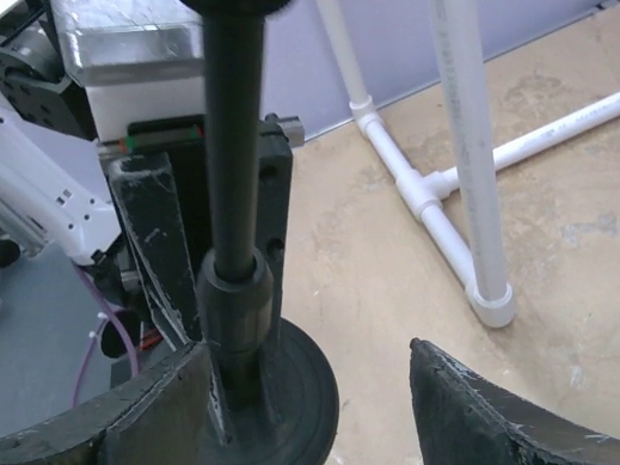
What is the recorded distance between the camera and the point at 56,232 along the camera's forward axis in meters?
0.524

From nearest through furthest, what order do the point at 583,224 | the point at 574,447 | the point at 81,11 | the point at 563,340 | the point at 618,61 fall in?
the point at 574,447 < the point at 81,11 < the point at 563,340 < the point at 583,224 < the point at 618,61

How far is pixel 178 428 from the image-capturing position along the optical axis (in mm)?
110

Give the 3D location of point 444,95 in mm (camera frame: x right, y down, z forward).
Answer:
(82, -83, 319)

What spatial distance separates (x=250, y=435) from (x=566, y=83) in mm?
652

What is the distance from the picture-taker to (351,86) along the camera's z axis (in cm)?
72.5

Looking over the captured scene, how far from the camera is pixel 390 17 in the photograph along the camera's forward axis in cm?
77.5

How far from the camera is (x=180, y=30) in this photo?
5.85 inches

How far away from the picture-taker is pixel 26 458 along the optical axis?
0.193 feet

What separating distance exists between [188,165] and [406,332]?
15.20 inches

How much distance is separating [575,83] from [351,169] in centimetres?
31.1

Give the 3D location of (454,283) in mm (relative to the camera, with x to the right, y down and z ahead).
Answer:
(153, 55, 548)

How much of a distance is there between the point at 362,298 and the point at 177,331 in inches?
14.76

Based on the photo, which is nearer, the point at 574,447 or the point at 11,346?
the point at 574,447

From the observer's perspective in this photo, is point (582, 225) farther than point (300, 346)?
Yes

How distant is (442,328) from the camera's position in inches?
20.41

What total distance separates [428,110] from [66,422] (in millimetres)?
734

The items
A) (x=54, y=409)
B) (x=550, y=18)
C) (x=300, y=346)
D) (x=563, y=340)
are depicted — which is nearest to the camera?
(x=300, y=346)

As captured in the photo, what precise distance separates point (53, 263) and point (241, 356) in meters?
0.747

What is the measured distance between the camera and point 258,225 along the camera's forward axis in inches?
8.11

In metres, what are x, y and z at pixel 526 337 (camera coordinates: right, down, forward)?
(0.203, 0.099, 0.480)

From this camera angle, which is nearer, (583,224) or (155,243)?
(155,243)

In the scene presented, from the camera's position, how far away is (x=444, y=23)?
0.920 ft
